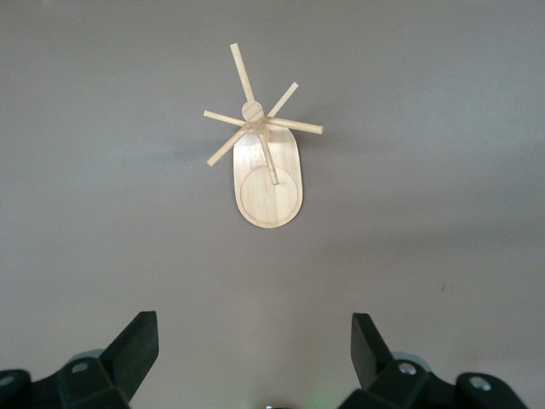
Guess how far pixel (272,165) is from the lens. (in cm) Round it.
62 cm
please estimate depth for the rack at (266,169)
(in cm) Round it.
67 cm
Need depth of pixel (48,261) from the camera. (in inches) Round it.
28 in
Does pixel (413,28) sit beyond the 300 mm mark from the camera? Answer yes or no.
yes
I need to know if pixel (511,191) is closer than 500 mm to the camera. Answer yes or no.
no
